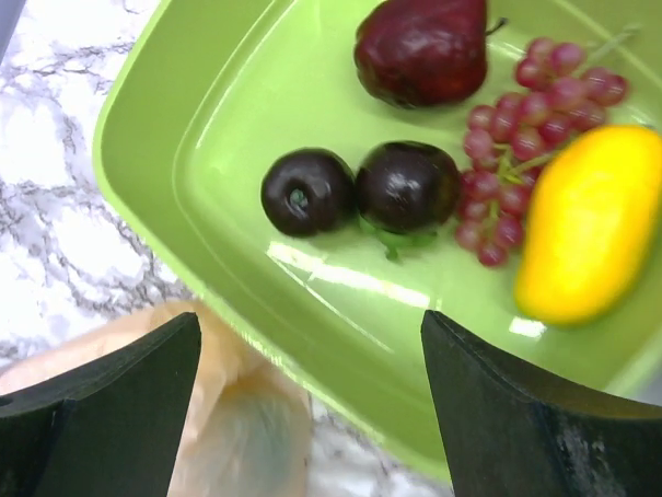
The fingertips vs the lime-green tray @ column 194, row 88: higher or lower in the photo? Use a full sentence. In the photo, the fingertips appear lower than the lime-green tray @ column 194, row 88.
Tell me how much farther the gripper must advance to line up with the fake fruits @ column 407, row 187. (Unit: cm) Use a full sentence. To be level with the fake fruits @ column 407, row 187, the gripper must still advance 11.4 cm.
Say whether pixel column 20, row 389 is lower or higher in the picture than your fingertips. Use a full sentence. In the picture, pixel column 20, row 389 appears lower than the fingertips.
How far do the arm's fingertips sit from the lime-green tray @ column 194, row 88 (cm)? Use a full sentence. Distance from the claw tips to the lime-green tray @ column 194, row 88 is estimated at 26.5 cm.
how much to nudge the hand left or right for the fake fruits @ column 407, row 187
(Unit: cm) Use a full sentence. Centering the tool tip on the fake fruits @ column 407, row 187 calls for a sideways translation of 5.3 cm right.
